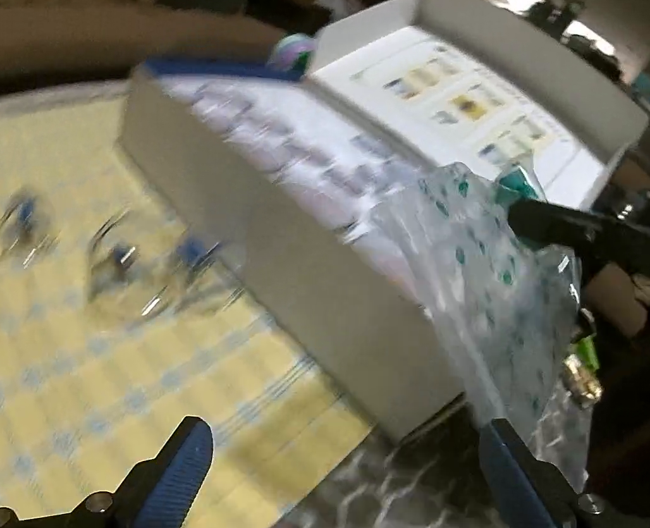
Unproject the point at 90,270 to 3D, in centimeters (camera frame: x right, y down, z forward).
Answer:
(-18.1, -0.1, 26.3)

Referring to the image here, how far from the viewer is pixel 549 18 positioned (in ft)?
5.104

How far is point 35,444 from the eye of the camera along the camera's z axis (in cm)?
15.7

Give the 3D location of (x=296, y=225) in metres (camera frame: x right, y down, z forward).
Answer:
(-0.019, -0.026, 0.259)

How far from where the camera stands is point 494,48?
524 mm

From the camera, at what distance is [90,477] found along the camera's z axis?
0.530 ft

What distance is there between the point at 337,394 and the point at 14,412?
0.227 metres

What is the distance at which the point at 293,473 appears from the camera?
218 mm

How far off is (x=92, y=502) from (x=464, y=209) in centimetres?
16.6

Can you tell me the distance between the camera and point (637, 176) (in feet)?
4.406

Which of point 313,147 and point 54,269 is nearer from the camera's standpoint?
point 54,269

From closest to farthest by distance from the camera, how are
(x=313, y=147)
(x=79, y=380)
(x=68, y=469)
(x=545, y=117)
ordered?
1. (x=68, y=469)
2. (x=79, y=380)
3. (x=313, y=147)
4. (x=545, y=117)

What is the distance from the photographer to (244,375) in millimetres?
260

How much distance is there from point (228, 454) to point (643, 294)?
143.4cm

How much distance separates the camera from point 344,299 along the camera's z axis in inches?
9.97

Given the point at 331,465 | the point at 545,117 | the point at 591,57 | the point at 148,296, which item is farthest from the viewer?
the point at 591,57

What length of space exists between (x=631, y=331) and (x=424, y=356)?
1.289 meters

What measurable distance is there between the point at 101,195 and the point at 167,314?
0.507 feet

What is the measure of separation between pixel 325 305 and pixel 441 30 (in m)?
0.574

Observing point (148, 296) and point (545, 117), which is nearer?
point (148, 296)

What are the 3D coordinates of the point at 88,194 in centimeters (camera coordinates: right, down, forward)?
(-22.4, -7.3, 32.0)

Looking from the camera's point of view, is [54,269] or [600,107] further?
[600,107]

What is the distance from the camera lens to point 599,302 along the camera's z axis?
1086mm
